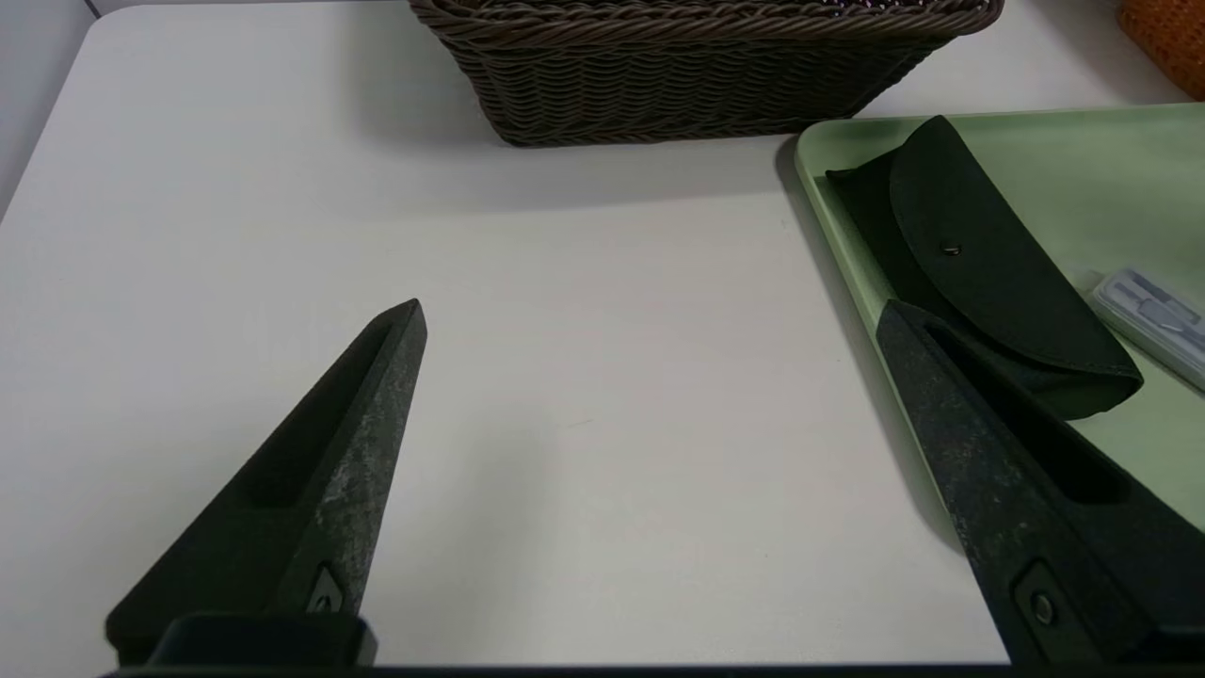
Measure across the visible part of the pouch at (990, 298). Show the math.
Physical size ≈ 16.2 cm
Endpoints: (882, 156), (1082, 417)
Apparent size = √((1082 - 882)² + (417 - 156)²) = 329 px
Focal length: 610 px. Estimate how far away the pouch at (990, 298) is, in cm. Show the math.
Depth = focal length × physical size / apparent size = 610 × 16.2 / 329 = 30.0 cm
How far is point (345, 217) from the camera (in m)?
0.32
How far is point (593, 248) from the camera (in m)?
0.32
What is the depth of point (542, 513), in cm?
25.0
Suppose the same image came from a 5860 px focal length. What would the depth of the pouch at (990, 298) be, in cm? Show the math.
Depth = focal length × physical size / apparent size = 5860 × 16.2 / 329 = 288.5 cm
